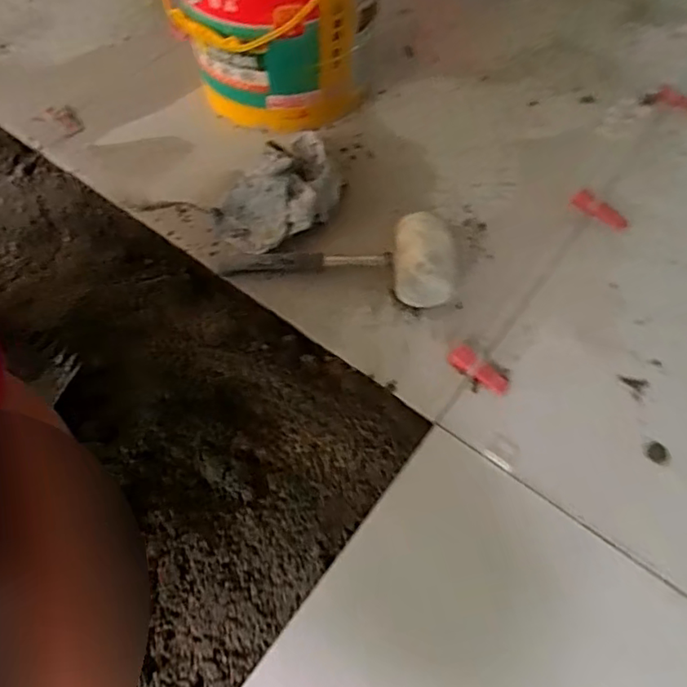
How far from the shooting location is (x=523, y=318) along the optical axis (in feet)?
2.19

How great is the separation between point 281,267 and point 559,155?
442mm

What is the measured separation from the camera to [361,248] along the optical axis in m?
0.69

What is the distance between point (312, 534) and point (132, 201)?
51.6 centimetres

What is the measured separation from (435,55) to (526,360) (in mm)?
553

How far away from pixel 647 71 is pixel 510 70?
0.21 m

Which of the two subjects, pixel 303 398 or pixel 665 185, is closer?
pixel 303 398

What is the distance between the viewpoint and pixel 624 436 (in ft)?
2.00

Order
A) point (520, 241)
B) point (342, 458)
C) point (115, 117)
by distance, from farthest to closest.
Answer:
point (115, 117) → point (520, 241) → point (342, 458)

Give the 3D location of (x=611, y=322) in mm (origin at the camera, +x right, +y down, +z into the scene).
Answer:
(306, -26, 671)

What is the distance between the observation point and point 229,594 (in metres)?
0.52

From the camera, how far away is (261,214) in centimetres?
71.0

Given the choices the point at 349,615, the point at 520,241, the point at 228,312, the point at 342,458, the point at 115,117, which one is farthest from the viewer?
the point at 115,117

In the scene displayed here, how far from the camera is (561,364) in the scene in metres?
0.64

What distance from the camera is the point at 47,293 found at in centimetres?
71.1

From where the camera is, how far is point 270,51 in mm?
709

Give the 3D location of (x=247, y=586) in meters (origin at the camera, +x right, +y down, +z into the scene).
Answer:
(-0.090, 0.224, 0.523)

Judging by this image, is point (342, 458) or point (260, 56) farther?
point (260, 56)

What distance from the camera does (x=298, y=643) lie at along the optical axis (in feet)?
1.68

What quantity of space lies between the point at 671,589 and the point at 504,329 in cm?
28.6

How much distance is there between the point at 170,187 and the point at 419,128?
37.5 centimetres

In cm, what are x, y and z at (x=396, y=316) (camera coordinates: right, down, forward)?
(6.2, -3.3, 67.4)
